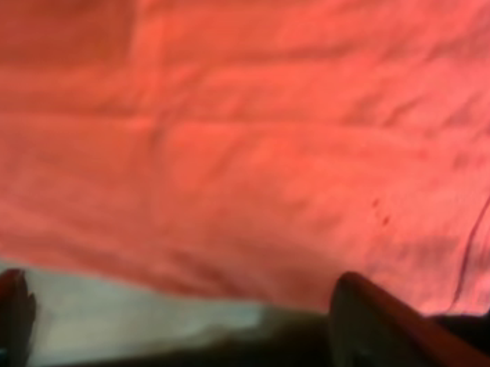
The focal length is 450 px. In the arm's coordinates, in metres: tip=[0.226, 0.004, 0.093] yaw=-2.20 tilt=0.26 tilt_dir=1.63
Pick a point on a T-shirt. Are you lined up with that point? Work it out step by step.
T-shirt: at (213, 89)
Going straight down, the gripper lands at: (235, 72)
Gap right in the picture ≈ -0.009 m
Gap up in the picture ≈ -0.009 m
Picture right, in the arm's axes = (cos(yaw), sin(yaw)) = (cos(-2.20), sin(-2.20)) = (-0.589, -0.808)
Picture up, in the arm's axes = (-sin(yaw), cos(yaw)) = (0.808, -0.589)
Move = gap right × picture right + gap up × picture up = -0.009 × (-0.589, -0.808) + (-0.009) × (0.808, -0.589) = (-0.002, 0.013) m
Target = tip + move = (0.226, 0.004) + (-0.002, 0.013) = (0.224, 0.017) m
Length of the move = √((-0.002)² + 0.013²) = 0.013 m
Lined up (within 0.02 m)? 0.013 < 0.02, so yes
